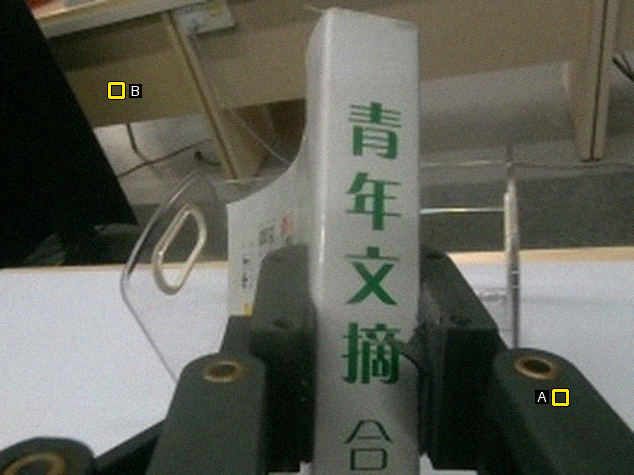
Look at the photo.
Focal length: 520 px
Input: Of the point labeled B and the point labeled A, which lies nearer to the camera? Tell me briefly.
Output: The point labeled A, it seems.
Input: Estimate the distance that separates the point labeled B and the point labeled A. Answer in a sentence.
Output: They're about 198 cm apart.
